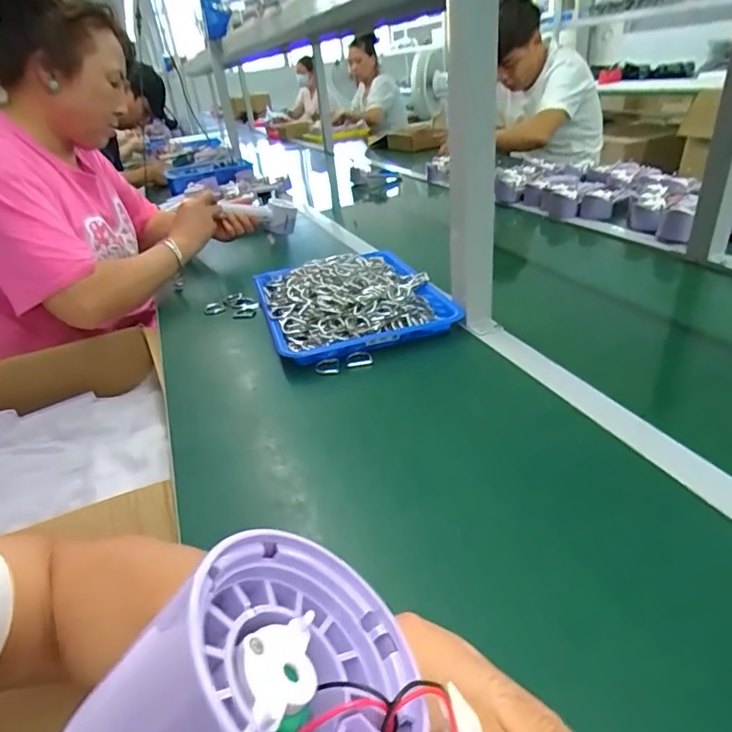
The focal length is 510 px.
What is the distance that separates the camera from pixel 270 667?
0.113m

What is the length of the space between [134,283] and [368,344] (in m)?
0.481

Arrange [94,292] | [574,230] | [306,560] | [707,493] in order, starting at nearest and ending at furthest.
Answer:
[306,560]
[707,493]
[94,292]
[574,230]

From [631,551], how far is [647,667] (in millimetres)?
88

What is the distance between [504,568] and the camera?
43.4cm

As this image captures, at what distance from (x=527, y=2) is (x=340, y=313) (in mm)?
1421

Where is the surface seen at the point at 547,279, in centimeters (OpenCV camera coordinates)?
(33.9, -16.2, 95.9)

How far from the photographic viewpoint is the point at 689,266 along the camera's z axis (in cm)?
86.4

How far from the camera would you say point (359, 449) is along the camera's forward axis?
0.552 metres

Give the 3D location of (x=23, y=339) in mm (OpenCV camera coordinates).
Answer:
(-633, -50, 948)

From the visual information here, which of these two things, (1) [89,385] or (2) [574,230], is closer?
(1) [89,385]

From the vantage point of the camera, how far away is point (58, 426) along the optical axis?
80.3 centimetres

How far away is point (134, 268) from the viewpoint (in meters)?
0.877

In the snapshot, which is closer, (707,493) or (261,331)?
(707,493)

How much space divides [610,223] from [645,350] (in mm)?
385

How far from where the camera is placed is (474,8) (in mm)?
536

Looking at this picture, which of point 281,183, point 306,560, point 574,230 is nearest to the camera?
point 306,560

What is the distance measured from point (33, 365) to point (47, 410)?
0.077 metres

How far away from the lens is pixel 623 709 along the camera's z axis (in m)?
0.311

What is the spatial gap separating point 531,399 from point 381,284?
0.315 metres

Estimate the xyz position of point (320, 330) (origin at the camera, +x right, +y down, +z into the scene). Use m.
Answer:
(-0.062, -0.048, 0.693)

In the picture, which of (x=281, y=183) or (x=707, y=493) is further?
(x=281, y=183)

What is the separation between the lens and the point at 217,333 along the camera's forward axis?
31.60 inches
